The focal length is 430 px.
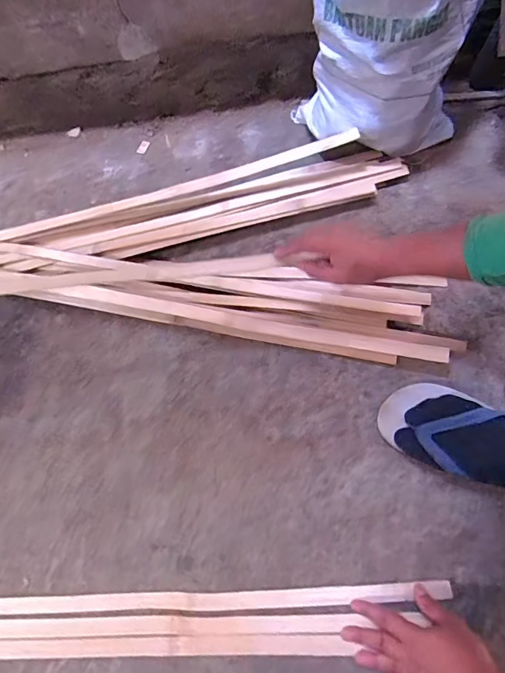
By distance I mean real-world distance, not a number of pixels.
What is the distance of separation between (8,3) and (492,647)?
120.0 cm

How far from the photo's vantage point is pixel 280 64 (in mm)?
835

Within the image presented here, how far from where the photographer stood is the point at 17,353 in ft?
2.703

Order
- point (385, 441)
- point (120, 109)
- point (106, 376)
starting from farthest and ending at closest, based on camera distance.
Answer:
point (120, 109)
point (106, 376)
point (385, 441)

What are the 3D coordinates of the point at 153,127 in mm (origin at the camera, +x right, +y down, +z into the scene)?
(-220, -473, 924)

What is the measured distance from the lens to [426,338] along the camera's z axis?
69.5 centimetres

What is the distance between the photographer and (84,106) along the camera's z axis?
2.951 feet

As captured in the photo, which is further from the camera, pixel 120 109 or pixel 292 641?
pixel 120 109

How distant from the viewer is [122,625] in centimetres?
66.5

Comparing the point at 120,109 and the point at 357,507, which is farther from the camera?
the point at 120,109

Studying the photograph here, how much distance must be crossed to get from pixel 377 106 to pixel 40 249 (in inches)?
26.28

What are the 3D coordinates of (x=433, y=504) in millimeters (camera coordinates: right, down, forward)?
(261, 232, 645)

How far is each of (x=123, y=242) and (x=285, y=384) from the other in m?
0.398

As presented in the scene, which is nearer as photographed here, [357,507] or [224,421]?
[357,507]

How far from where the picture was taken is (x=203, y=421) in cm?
74.2

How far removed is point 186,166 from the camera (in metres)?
0.904

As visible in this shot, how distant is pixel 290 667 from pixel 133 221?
28.65 inches

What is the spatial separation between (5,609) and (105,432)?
0.860ft

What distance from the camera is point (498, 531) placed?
62.2cm

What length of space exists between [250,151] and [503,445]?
2.303 ft

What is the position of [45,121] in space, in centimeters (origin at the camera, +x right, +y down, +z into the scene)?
(-46.4, -49.1, 94.1)

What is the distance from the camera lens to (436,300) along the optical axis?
72.2 centimetres

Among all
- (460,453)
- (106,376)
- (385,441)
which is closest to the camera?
(460,453)
